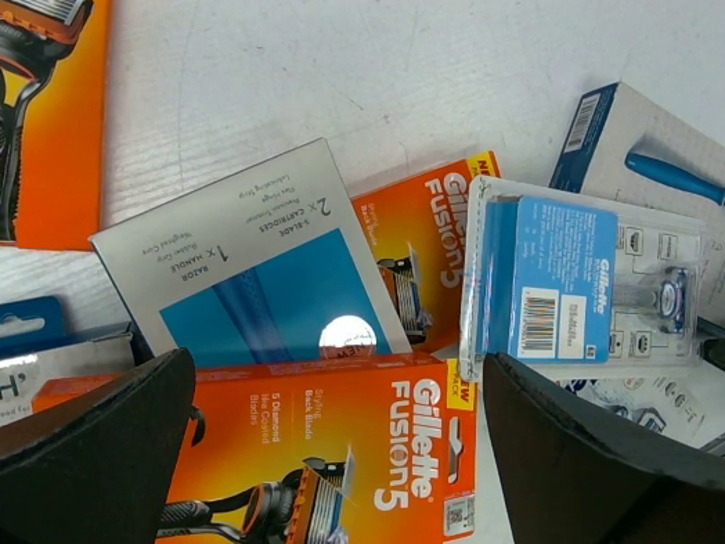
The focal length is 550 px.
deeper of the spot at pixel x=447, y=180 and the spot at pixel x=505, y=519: spot at pixel x=505, y=519
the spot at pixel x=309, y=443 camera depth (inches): 9.3
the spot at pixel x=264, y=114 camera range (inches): 12.0
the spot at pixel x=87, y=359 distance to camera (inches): 9.9
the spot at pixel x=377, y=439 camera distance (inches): 9.7
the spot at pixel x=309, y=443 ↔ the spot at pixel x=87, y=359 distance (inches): 4.4
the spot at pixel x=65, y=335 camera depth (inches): 10.5
